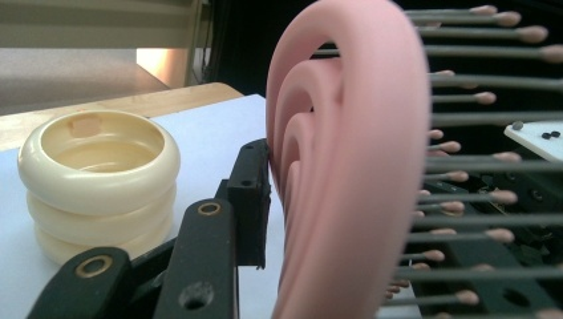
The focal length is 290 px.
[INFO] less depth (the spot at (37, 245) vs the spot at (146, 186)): the spot at (146, 186)
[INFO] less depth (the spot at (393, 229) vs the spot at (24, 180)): the spot at (393, 229)
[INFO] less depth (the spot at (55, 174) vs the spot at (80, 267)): the spot at (80, 267)
